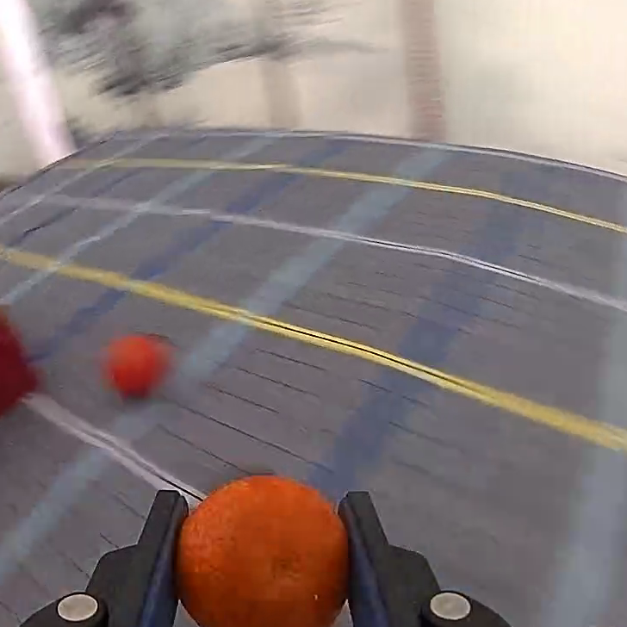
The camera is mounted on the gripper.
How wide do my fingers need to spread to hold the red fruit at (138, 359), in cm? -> Approx. 3.3 cm.
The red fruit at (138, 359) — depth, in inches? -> Approx. 10.1 in.
